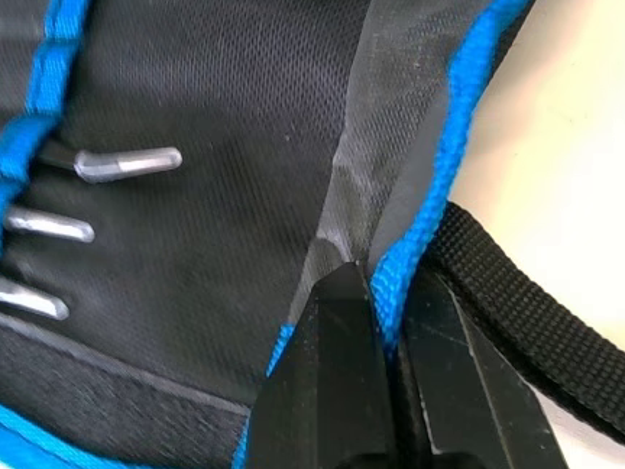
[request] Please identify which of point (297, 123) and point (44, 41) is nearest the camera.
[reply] point (297, 123)
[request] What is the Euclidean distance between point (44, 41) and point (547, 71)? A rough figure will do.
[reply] 12 cm
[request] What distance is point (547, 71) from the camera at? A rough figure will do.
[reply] 10 cm
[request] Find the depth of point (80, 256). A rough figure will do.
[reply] 13 cm
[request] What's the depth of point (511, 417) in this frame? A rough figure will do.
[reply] 6 cm
